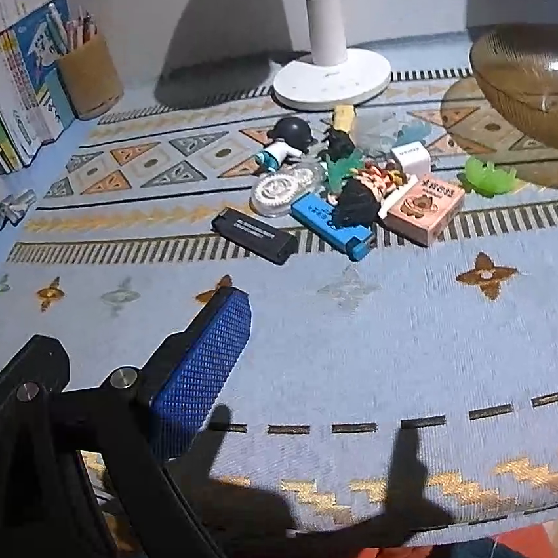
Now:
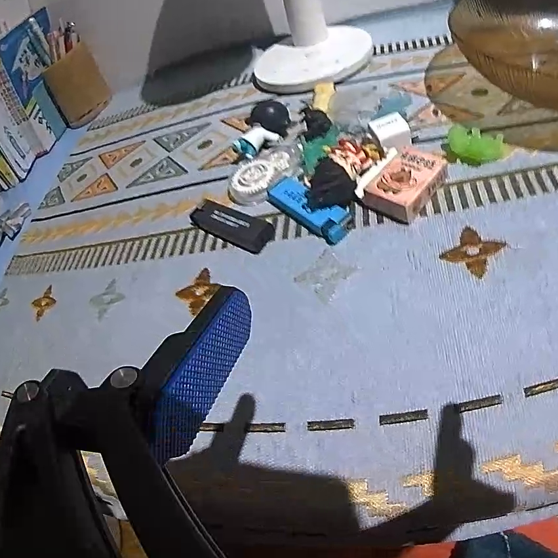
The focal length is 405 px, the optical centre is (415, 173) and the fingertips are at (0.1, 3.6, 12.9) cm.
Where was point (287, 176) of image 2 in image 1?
[310, 192]
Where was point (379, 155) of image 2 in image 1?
[401, 181]
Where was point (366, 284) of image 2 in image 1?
[387, 300]
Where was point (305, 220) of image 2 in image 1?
[329, 236]
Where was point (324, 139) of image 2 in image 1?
[348, 161]
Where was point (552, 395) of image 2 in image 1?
[557, 406]
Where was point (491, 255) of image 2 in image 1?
[503, 280]
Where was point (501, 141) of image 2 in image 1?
[513, 176]
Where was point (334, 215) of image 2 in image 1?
[358, 234]
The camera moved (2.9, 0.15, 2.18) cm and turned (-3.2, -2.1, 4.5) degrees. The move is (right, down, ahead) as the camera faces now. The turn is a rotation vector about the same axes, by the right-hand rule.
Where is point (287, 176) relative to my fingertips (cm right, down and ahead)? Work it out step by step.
Match in image 1: (310, 192)
Lens distortion: small
With the camera's turn undone = (310, 192) rotated by (3.2, 2.1, -4.5) degrees = (327, 177)
Parallax in x = 327 − 287 = 40 px
Pixels from centre = 327 − 415 = -88 px
Depth = (focal length × move right − pixels from centre × move ahead) / parallax = (405 × 2.9 − (-88) × 2.18) / 40 = (1174.5 − (-191.84)) / 40 = 1366.34 / 40 = 34.2 cm
Right of the camera ≈ -11.2 cm
Down from the camera ≈ 0.3 cm
From the fingertips = (right, down, depth) − fingertips = (-11.2, 0.3, 34.2) − (0.1, 3.6, 12.9) = (-11.3, -3.3, 21.3) cm
Would closing now pinch that exact spot? no
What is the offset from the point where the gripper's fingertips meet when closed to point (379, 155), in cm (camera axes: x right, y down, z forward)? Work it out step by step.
Match in image 1: (401, 181)
Lens distortion: small
With the camera's turn undone = (401, 181) rotated by (3.2, 2.1, -4.5) degrees = (416, 159)
Parallax in x = 416 − 379 = 37 px
Pixels from centre = 416 − 415 = 1 px
Depth = (focal length × move right − pixels from centre × move ahead) / parallax = (405 × 2.9 − 1 × 2.18) / 37 = (1174.5 − 2.18) / 37 = 1172.32 / 37 = 31.7 cm
Right of the camera = (x − centre x) × depth / focal length = (379 − 415) × 31.7 / 405 = -2.8 cm
Down from the camera = (y − centre y) × depth / focal length = (155 − 173) × 31.7 / 405 = -1.4 cm
From the fingertips = (right, down, depth) − fingertips = (-2.8, -1.4, 31.7) − (0.1, 3.6, 12.9) = (-2.9, -5.0, 18.8) cm
Would closing now pinch that exact spot? no
